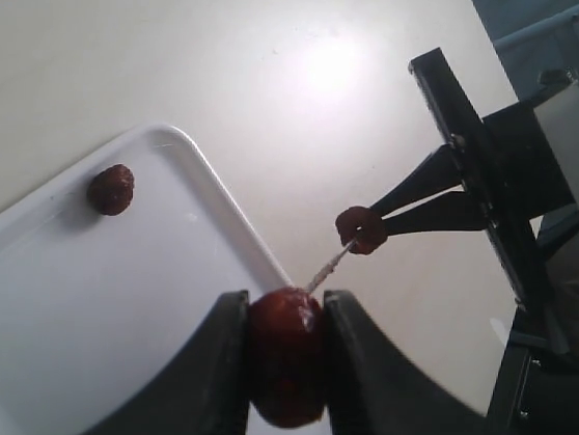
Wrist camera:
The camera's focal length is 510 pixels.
**Give the 3D distance separating the point at 517,182 and the point at 207,234. Measure in millimetres.**
189

**Need the camera-distance difference: the point at 215,284 minus the point at 517,182. Measure in millimetres.**
68

**For this image, is the camera closer to the point at 207,234 or not, when compared with the point at 365,386? Yes or no?**
no

**Give the depth of the point at 573,274 relative to the camera. Measure in millimetres.**
1097

**the point at 315,331 further than 54 mm from cam
Yes or no?**
yes

**distance camera the point at 114,399
Measure in millimetres.**
277

